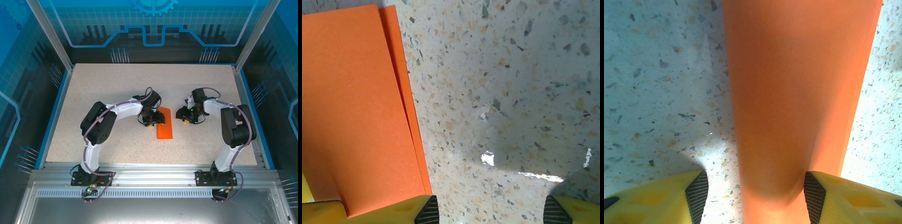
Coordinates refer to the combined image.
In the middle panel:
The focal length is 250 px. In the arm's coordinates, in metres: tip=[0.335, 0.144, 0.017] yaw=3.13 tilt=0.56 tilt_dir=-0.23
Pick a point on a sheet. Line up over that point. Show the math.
Sheet: at (347, 106)
Going straight down, the gripper lands at: (506, 191)
Error right in the image ≈ -0.085 m
Error up in the image ≈ 0.027 m
Image right, in the arm's axes = (cos(yaw), sin(yaw)) = (cos(3.13), sin(3.13)) = (-1.000, 0.012)
Image up, in the arm's axes = (-sin(yaw), cos(yaw)) = (-0.012, -1.000)
Move = error right × image right + error up × image up = -0.085 × (-1.000, 0.012) + 0.027 × (-0.012, -1.000) = (0.085, -0.028) m
Goal = tip + move = (0.335, 0.144) + (0.085, -0.028) = (0.420, 0.116) m
Distance to move = √(0.085² + (-0.028)²) = 0.089 m
Already lined up (within 0.02 m)? 0.089 ≥ 0.02, so no
